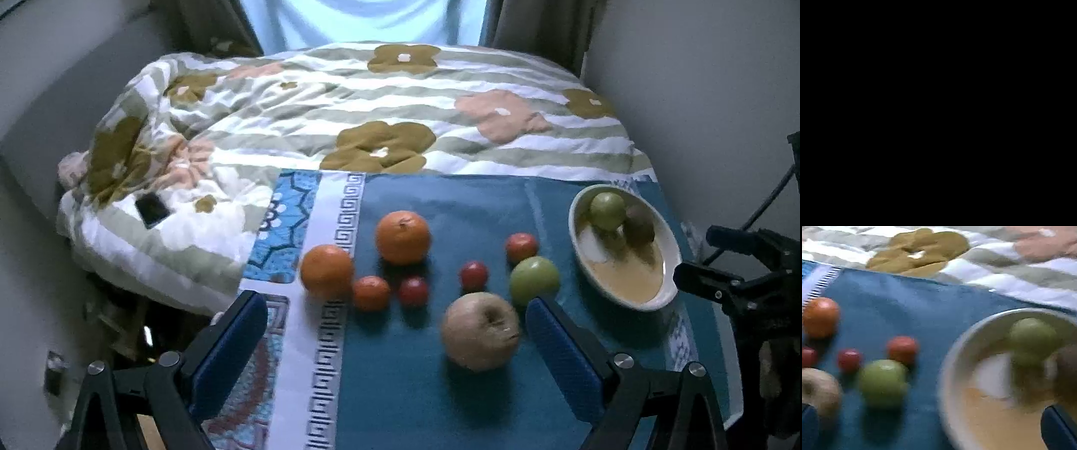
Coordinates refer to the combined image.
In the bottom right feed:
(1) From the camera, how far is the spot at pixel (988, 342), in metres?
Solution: 0.302 m
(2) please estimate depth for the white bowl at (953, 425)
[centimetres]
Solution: 23.8 cm
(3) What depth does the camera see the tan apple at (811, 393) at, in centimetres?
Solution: 24.3 cm
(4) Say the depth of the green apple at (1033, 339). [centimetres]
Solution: 26.0 cm
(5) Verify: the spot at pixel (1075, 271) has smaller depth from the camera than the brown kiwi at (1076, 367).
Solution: No
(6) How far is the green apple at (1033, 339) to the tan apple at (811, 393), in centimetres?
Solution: 23.6 cm
